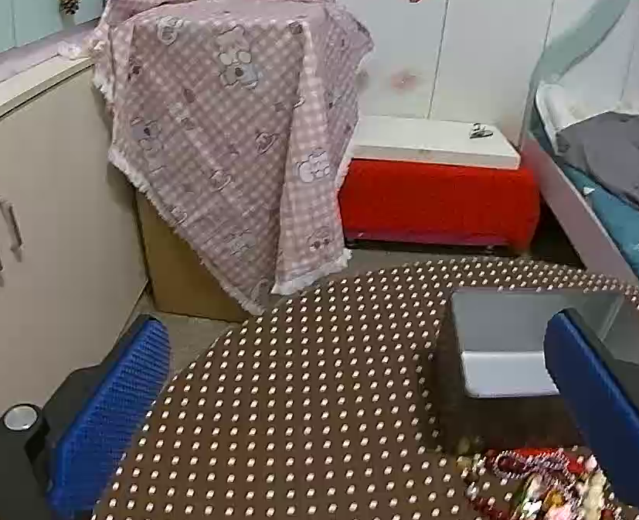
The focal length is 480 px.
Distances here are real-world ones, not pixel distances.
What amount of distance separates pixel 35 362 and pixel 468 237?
52.57 inches

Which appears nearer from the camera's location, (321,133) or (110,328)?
(321,133)

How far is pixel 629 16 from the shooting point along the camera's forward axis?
1353mm

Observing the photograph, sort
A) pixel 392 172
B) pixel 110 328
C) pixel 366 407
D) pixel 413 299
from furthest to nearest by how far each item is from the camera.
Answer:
pixel 392 172 → pixel 110 328 → pixel 413 299 → pixel 366 407

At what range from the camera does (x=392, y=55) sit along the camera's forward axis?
1563 mm

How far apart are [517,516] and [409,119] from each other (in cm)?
159.9

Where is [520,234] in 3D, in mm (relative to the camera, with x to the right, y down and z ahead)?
(692, -73, 1551)

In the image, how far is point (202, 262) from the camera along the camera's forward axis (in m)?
1.209

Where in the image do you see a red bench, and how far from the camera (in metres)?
(440, 193), 1.475 metres

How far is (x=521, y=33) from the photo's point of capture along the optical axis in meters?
1.466

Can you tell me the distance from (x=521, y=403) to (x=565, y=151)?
1356 millimetres

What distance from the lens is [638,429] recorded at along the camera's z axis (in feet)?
0.213

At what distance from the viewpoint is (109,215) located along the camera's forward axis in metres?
1.050

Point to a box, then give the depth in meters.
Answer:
(497, 364), 0.263 meters

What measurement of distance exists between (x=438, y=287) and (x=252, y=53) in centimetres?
69.6

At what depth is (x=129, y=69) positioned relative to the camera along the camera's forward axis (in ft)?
3.014

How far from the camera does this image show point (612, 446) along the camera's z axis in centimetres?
7.3

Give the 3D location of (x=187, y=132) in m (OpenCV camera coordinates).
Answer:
(-0.297, -0.274, 1.006)

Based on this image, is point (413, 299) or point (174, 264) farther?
point (174, 264)
